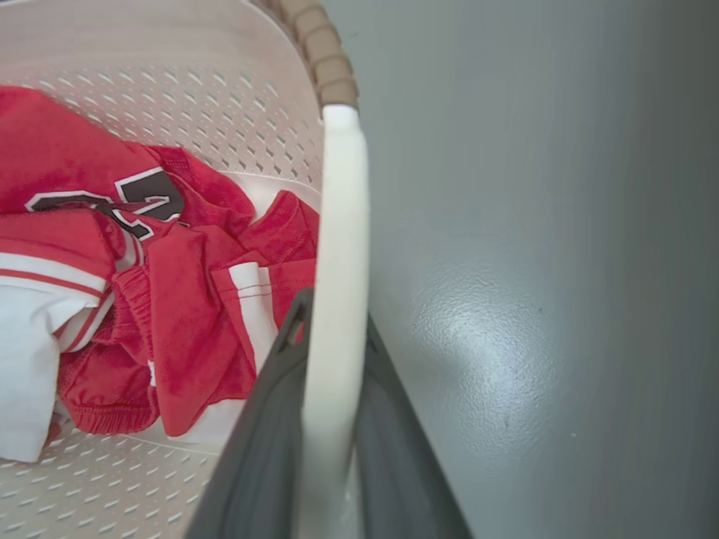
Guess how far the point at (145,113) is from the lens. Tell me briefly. About 17.4 cm.
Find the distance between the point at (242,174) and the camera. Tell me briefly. It's about 21.6 cm away.
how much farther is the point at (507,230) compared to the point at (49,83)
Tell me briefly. By about 9.1 cm.
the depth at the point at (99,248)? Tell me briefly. Around 17.0 cm.
